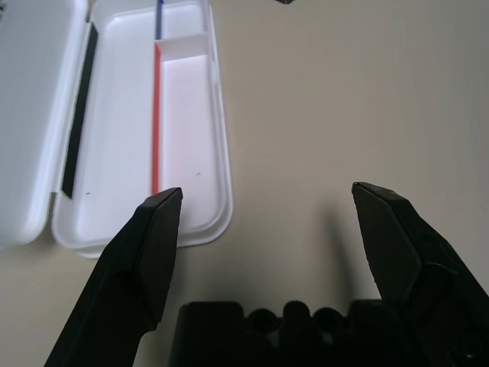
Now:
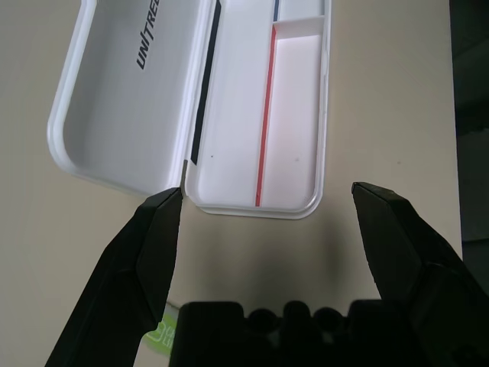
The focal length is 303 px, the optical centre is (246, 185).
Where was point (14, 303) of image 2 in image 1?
out of view
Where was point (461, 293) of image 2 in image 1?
on the gripper
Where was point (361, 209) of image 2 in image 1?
on the gripper
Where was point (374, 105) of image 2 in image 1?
hidden
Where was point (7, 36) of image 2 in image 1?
out of view
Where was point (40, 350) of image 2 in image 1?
out of view
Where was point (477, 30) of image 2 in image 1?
out of view
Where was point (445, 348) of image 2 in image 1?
on the gripper
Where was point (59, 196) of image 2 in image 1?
out of view
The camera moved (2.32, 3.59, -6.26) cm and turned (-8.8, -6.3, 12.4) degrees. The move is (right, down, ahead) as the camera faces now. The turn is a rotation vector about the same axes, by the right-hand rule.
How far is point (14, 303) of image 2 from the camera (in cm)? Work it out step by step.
In image 1: out of view, so can't triangulate
Depth: about 20.8 cm
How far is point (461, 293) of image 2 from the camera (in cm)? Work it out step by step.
In image 1: it moves with the camera, so can't triangulate
Depth: about 6.6 cm
